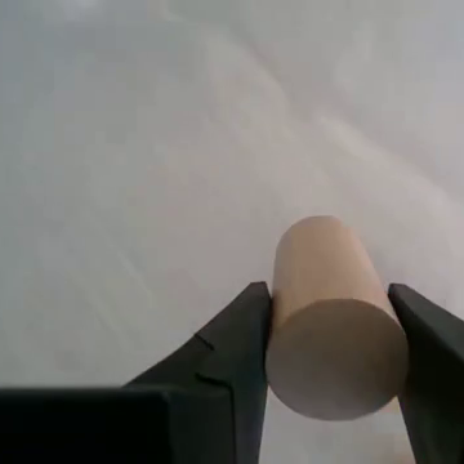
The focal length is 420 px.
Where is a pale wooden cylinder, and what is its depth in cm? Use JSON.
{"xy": [329, 316], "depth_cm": 8.2}
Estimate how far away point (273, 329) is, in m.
0.084
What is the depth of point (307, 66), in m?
0.259
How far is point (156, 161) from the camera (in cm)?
27.2
